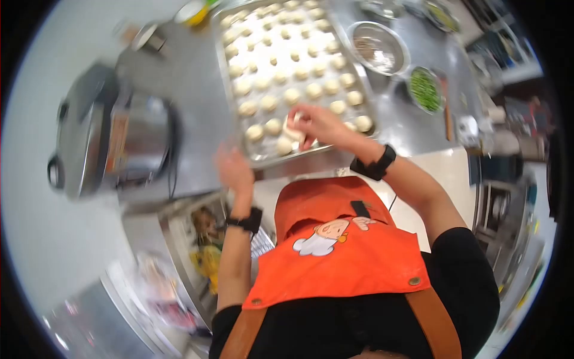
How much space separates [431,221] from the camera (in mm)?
215

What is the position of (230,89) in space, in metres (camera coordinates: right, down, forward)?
(-0.139, -0.241, 0.464)

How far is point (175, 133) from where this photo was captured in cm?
53.4

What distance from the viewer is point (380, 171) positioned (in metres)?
0.295

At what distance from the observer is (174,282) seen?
0.540 meters

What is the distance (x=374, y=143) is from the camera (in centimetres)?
28.5

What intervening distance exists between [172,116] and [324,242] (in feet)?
1.867

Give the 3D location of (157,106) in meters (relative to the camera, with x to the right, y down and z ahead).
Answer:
(-0.370, -0.211, 0.436)

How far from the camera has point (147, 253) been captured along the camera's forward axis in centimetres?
52.8

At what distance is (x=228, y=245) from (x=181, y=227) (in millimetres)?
790

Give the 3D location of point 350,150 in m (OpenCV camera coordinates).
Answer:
(0.122, -0.045, 0.302)

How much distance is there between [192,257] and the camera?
93.2 centimetres

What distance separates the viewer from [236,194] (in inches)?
16.57

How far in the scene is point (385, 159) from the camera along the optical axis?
27.8 centimetres
